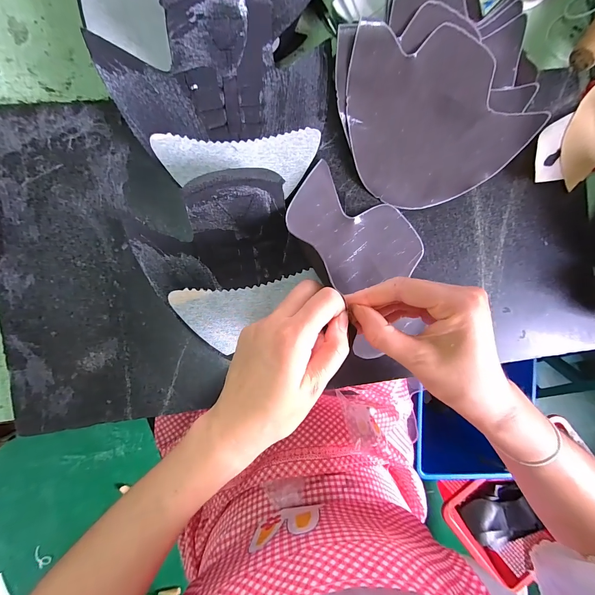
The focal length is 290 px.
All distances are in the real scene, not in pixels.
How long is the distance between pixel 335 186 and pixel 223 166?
108mm

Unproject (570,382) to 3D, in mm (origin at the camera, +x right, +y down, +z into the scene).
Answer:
(950, 296, 1012)

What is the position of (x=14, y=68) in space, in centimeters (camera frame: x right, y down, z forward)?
(-27.6, -22.3, 28.4)

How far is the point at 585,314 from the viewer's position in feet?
1.044

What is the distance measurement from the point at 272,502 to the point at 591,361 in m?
1.453

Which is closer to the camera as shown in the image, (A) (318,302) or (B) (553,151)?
(A) (318,302)

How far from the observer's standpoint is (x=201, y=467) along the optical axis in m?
0.191

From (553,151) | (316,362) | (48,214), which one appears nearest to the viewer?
(316,362)

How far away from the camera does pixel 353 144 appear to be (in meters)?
0.275

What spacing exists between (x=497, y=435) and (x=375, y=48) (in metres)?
0.338

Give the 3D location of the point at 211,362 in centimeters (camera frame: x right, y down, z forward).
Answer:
(-8.4, 6.3, 28.3)

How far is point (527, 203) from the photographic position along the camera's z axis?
30.5cm

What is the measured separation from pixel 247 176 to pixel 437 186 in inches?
7.29

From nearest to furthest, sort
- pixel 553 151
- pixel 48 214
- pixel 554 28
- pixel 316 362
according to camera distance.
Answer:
pixel 316 362 < pixel 48 214 < pixel 553 151 < pixel 554 28

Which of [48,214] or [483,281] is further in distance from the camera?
[483,281]

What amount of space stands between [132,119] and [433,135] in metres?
0.276

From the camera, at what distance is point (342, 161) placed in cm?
28.7

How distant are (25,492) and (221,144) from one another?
1454mm

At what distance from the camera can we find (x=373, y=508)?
0.281 metres

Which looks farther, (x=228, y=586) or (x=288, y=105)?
(x=288, y=105)

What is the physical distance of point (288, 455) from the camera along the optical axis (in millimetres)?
325

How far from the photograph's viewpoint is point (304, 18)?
30.8cm

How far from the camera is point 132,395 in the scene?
27.6 centimetres
